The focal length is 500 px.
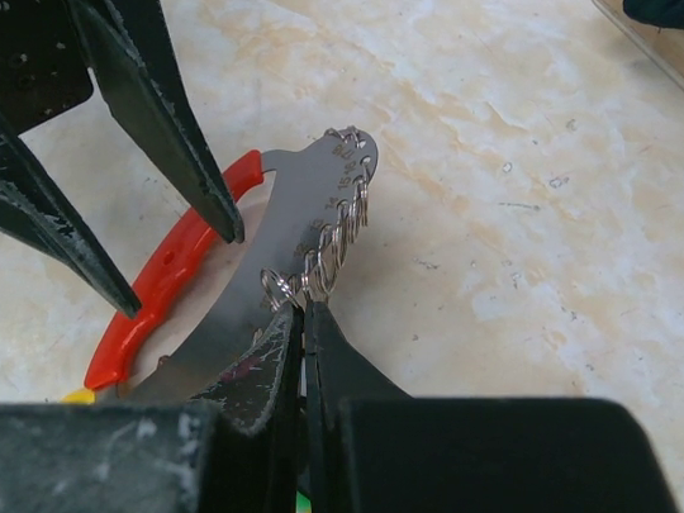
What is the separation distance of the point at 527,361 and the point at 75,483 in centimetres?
19.9

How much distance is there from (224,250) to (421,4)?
19.3cm

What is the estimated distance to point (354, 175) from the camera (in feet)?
0.547

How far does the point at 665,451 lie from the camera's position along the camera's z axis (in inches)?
7.62

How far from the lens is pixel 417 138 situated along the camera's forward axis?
0.252 meters

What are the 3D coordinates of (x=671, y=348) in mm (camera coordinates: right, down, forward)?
(137, 38, 211)

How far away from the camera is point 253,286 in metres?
0.156

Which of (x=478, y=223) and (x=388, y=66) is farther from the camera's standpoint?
(x=388, y=66)

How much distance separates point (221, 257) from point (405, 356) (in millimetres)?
91

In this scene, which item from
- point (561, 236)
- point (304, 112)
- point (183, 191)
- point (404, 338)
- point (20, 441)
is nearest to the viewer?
point (20, 441)

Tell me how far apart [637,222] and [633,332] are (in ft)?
0.181

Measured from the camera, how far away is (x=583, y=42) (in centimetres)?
28.5

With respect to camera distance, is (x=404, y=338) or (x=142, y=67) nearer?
(x=142, y=67)

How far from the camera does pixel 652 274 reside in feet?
0.738

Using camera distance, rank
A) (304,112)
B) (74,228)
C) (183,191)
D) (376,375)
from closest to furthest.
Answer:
(376,375) < (74,228) < (183,191) < (304,112)

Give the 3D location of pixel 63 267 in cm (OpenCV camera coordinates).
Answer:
(-12.4, 0.5, 21.5)

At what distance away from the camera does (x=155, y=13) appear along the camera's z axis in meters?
0.126

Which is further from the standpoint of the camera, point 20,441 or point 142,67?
point 142,67

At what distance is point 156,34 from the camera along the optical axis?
12.7 cm

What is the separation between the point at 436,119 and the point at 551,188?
2.61 inches

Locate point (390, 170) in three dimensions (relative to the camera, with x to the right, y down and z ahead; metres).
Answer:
(0.024, -0.042, 0.243)

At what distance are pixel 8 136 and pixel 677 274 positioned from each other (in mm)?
257

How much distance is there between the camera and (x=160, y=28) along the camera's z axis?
0.127 m
